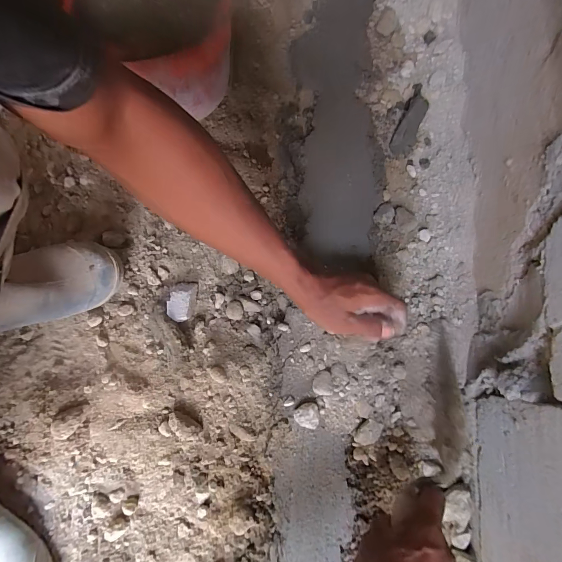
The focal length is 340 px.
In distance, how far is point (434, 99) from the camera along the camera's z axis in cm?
54.0

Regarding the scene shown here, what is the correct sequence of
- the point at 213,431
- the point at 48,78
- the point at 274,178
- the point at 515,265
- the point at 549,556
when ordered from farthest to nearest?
the point at 274,178, the point at 213,431, the point at 515,265, the point at 549,556, the point at 48,78

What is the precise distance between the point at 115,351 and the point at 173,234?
0.613ft

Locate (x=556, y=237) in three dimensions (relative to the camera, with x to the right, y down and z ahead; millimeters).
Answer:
(263, -41, 324)

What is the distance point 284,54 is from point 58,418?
64.9 cm

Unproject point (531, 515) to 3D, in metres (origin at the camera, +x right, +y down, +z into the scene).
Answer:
(0.234, 0.219, 0.317)

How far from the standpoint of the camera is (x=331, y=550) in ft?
1.285

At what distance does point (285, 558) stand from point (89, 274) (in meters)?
0.418

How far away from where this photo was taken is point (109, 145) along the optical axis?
24.0 centimetres

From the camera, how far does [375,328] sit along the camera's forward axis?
373 millimetres

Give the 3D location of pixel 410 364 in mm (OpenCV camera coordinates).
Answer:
(175, 113, 458)

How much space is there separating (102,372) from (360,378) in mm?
341

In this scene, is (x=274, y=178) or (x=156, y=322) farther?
(x=274, y=178)

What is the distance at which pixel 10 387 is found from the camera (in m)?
0.448

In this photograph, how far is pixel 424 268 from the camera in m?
0.490

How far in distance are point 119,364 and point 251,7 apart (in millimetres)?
657

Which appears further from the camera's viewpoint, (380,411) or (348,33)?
(348,33)

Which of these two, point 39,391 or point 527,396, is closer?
point 527,396

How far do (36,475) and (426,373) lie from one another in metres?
0.518

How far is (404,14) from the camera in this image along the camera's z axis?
589 mm

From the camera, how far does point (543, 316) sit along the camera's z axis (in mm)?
329

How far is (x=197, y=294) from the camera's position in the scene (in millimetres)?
495

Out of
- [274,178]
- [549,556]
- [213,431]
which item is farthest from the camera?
[274,178]
